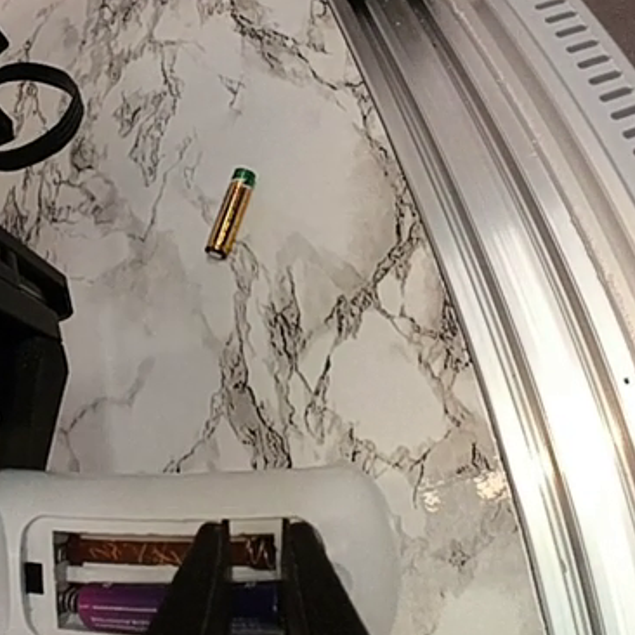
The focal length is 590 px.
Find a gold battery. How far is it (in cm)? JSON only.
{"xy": [222, 240], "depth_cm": 26.0}
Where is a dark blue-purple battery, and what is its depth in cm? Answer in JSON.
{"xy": [110, 608], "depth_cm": 9.8}
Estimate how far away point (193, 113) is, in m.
0.308
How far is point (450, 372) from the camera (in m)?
0.208
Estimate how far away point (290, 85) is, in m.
0.293
